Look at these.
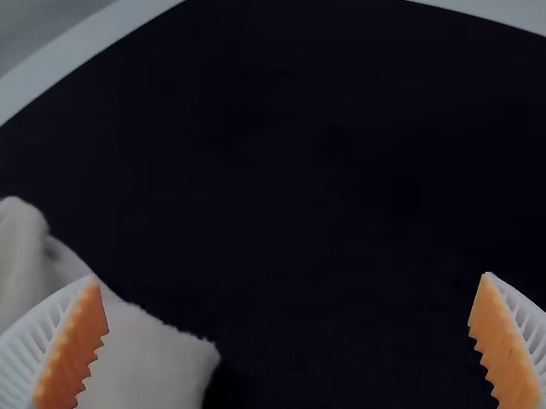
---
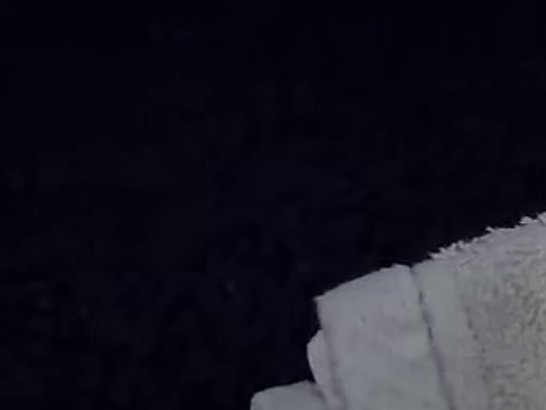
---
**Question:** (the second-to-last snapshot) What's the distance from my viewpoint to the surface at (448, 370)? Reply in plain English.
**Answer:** From where the picture was taken, the surface at (448, 370) is about 0.263 m away.

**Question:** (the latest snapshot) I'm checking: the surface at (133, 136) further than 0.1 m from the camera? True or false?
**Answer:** True.

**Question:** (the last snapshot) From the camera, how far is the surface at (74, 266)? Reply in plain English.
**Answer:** Seen from the camera, the surface at (74, 266) lies at a depth of 0.209 m.

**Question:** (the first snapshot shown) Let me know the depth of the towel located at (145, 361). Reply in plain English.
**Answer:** The depth of the towel located at (145, 361) is 0.265 m.

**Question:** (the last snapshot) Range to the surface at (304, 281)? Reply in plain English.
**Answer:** The camera is separated from the surface at (304, 281) by 0.204 m.

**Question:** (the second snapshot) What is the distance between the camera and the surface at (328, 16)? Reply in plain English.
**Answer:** The range from the camera to the surface at (328, 16) is 0.236 m.

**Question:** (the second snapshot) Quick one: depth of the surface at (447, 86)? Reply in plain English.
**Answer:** The distance between the lens and the surface at (447, 86) is 0.224 m.

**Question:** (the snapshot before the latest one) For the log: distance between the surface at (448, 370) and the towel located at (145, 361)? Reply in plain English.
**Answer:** The straight-line distance between the surface at (448, 370) and the towel located at (145, 361) is 0.172 m.

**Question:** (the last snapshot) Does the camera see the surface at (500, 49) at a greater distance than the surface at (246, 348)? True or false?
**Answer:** True.

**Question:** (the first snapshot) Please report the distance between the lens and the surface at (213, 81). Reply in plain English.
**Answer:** The picture puts the surface at (213, 81) at a depth of 0.529 m.

